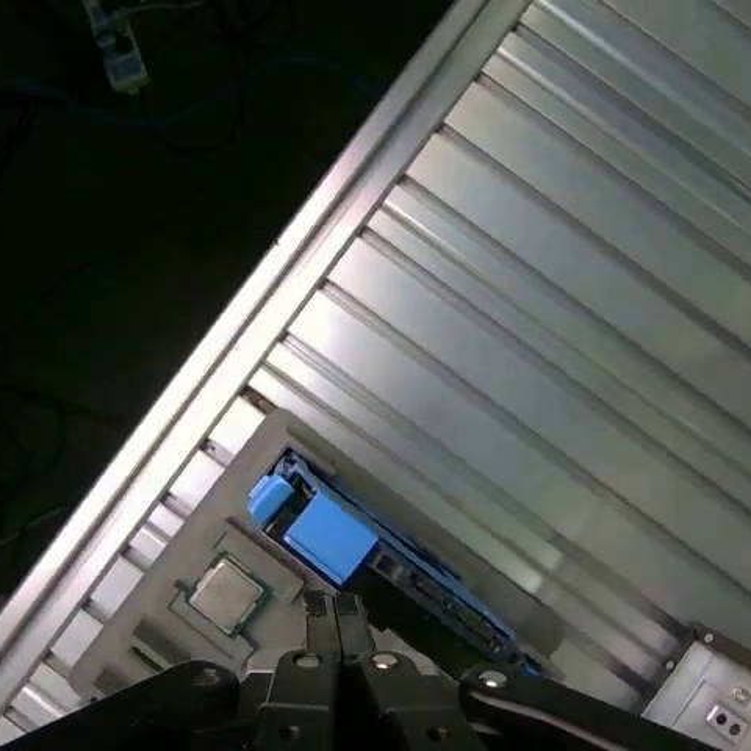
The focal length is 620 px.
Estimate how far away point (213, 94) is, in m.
1.217
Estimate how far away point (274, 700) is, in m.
0.095
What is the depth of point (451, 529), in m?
0.368
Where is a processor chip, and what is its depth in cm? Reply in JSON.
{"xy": [226, 595], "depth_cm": 34.6}
